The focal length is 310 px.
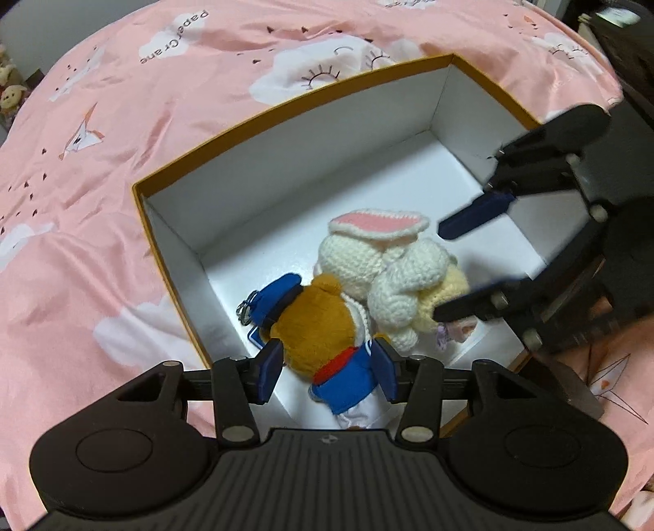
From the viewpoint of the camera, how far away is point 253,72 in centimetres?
29.5

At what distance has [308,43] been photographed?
30.9cm

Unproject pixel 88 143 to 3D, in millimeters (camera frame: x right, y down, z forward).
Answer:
(-332, -182, 291)

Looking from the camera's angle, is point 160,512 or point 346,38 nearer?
point 160,512

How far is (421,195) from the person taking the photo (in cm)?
27.7

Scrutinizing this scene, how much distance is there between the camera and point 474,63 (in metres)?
0.27

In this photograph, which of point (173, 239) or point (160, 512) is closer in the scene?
point (160, 512)

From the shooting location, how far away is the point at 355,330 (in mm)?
180

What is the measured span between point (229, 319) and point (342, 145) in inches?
6.83

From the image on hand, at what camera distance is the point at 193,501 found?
0.04m

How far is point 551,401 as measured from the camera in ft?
0.20

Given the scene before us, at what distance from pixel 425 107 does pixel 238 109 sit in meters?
0.19

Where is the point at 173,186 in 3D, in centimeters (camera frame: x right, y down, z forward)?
(-10.2, -5.8, 17.3)

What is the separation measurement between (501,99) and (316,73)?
0.21 metres

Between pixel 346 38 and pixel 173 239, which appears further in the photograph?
pixel 346 38

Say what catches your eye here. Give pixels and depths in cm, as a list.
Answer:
- pink cloud-print cover (102, 163): 27.7 cm
- blue sailor suit (348, 387): 17.0 cm
- open box (285, 117): 18.4 cm

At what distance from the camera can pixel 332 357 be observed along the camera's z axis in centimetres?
17.6

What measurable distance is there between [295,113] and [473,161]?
18.4 cm
